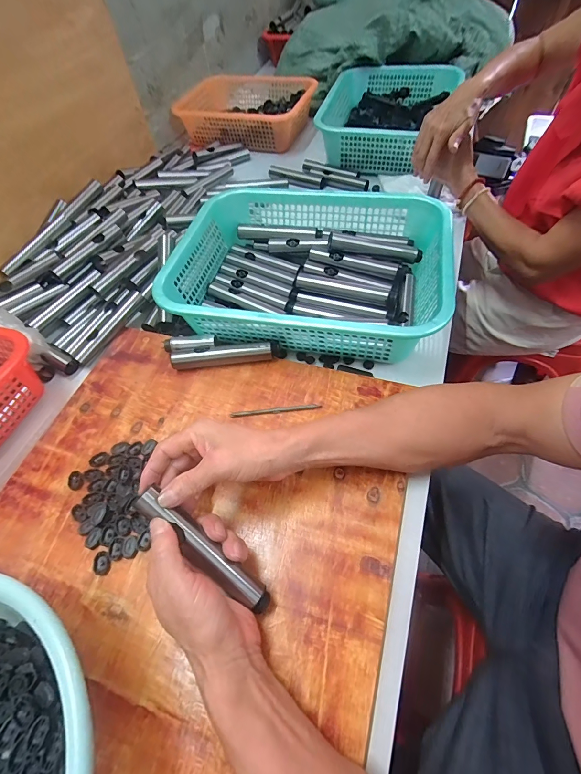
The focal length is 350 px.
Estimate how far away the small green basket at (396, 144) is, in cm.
84.3
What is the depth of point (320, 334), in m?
0.483
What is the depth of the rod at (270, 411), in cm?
44.9
